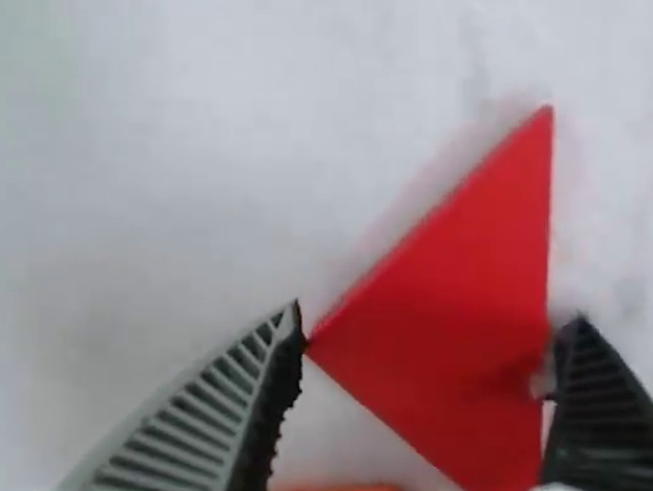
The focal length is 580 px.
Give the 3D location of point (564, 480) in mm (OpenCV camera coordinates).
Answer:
(34, 33, 83)

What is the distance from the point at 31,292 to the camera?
140 millimetres

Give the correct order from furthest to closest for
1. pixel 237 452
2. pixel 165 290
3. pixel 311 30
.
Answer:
1. pixel 165 290
2. pixel 311 30
3. pixel 237 452

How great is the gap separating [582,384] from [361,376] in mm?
46

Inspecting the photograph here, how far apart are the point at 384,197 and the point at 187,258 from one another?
4.7 centimetres

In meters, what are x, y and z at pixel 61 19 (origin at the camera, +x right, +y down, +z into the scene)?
(-0.053, -0.045, 0.114)

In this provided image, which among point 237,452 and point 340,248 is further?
point 340,248

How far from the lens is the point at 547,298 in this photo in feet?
0.392

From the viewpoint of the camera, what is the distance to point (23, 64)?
0.119m

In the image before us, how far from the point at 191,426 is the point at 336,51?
7.1 centimetres

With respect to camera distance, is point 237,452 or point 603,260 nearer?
point 237,452

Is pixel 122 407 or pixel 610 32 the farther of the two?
pixel 122 407

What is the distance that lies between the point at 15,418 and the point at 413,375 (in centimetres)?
10.7

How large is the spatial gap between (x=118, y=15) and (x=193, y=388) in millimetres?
73

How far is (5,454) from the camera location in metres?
0.163

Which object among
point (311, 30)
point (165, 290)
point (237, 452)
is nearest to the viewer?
point (237, 452)

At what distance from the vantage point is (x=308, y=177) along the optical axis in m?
0.119

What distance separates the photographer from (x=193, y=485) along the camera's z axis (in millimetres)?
82

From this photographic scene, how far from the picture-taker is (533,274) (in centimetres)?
11.2

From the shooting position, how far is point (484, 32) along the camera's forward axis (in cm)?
10.3

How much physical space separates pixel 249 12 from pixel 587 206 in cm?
7.5

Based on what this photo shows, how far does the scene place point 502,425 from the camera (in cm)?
12.6

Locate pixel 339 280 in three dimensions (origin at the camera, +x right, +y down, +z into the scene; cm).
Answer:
(0.3, 0.8, 12.7)
